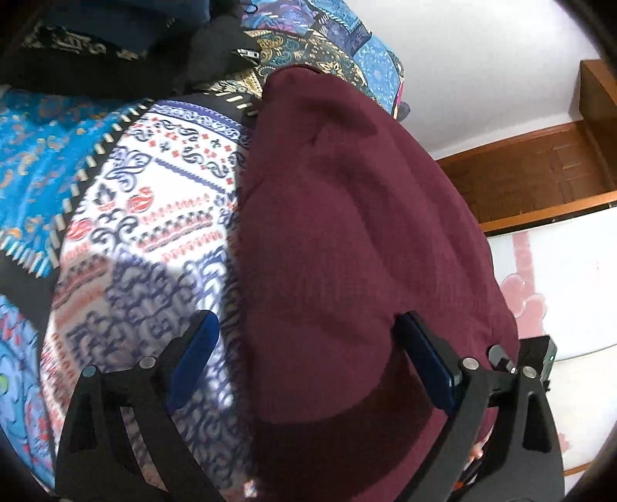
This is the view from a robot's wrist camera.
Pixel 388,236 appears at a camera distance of 12 centimeters.
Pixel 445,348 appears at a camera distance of 8 centimeters.
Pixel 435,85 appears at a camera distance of 114 centimeters.
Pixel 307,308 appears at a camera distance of 10 centimeters.
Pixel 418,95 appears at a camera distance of 126 centimeters.
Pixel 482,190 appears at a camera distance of 151 centimeters.
